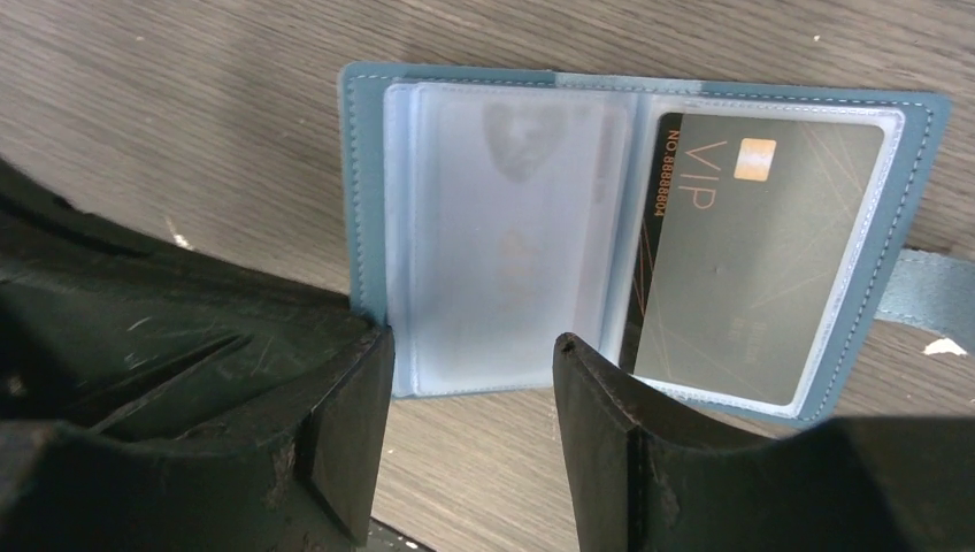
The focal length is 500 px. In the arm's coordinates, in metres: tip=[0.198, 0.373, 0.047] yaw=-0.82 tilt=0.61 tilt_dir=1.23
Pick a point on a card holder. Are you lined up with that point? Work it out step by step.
Card holder: at (665, 217)
Where the gripper would land if lowered straight down: (475, 337)
Offset right in the image ≈ 0.052 m
Offset up in the image ≈ 0.036 m
Image right, in the arm's axes = (cos(yaw), sin(yaw)) = (cos(-0.82), sin(-0.82)) = (0.682, -0.731)
Image up, in the arm's axes = (-sin(yaw), cos(yaw)) = (0.731, 0.682)
Move = offset right · image right + offset up · image up = 0.052 · (0.682, -0.731) + 0.036 · (0.731, 0.682) = (0.062, -0.013) m
Target = tip + move = (0.198, 0.373) + (0.062, -0.013) = (0.260, 0.360) m
Distance to move = √(0.062² + (-0.013)²) = 0.063 m
Lined up (within 0.02 m)? 0.063 ≥ 0.02, so no
